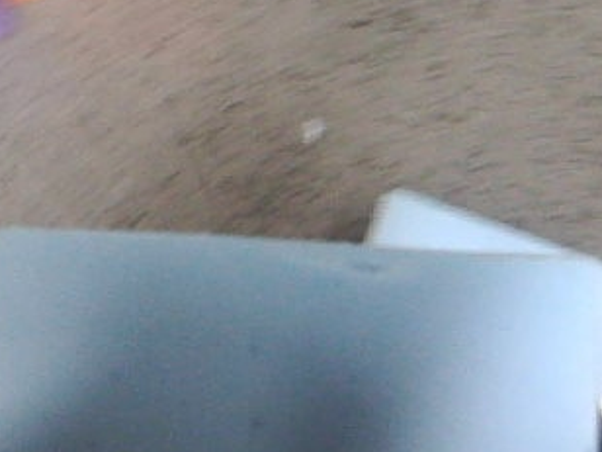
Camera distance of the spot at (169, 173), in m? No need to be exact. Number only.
0.28

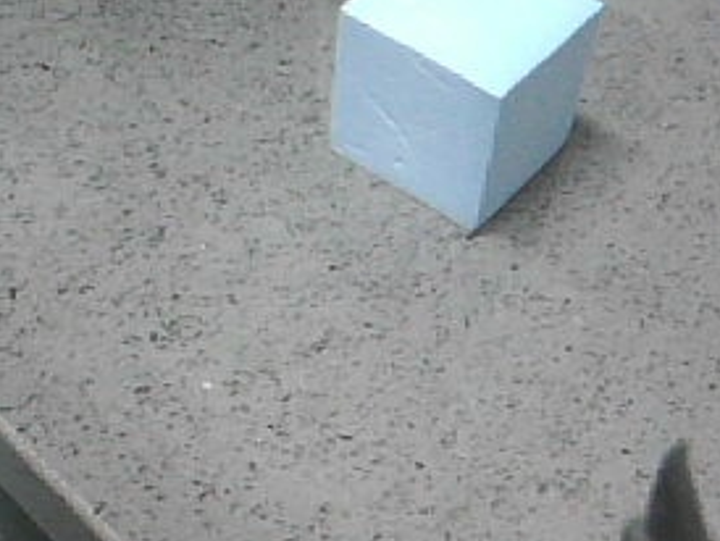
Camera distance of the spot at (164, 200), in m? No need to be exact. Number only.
0.41

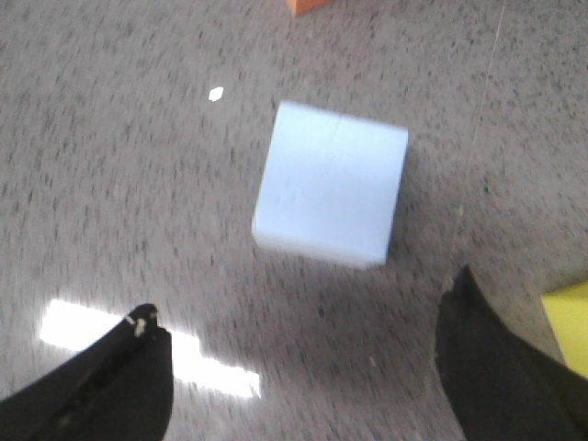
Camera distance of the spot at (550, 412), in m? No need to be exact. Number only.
0.07

